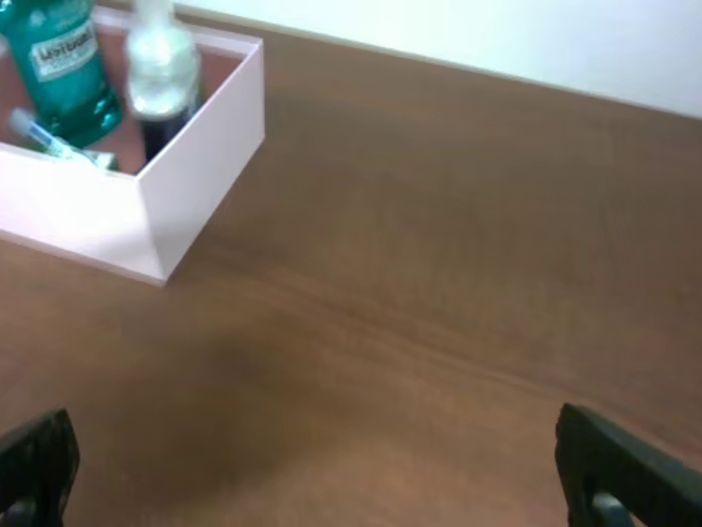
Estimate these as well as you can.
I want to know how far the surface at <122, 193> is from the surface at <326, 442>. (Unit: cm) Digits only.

18.2

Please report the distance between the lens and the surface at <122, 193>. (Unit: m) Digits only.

0.260

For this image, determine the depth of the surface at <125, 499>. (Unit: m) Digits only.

0.228

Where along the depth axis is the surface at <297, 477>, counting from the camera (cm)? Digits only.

24.8

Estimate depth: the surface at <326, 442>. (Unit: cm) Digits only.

26.3

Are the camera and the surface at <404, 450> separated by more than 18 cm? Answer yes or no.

Yes

